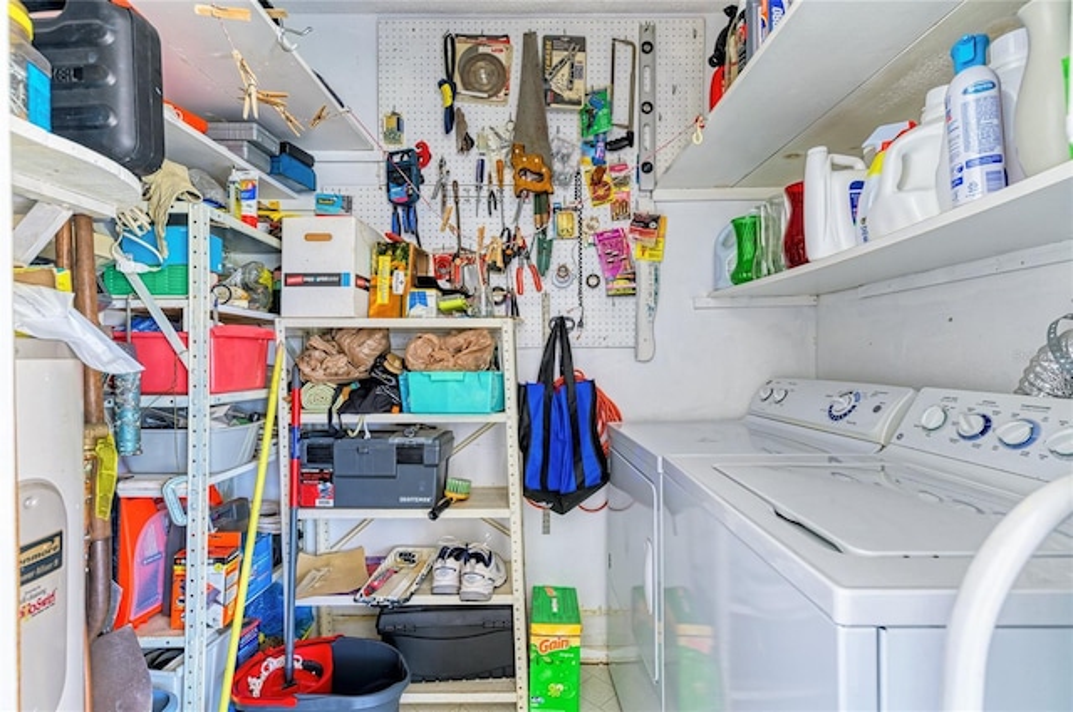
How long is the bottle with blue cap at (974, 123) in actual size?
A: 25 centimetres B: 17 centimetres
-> A
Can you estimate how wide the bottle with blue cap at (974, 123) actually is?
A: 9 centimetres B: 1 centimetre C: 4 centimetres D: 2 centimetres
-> A
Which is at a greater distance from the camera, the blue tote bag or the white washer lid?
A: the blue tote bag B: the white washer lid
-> A
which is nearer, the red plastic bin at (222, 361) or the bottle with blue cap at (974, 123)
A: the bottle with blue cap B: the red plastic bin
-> A
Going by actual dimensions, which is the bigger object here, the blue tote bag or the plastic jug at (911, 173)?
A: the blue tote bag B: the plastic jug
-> A
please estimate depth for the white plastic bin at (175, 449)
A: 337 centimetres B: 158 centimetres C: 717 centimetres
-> B
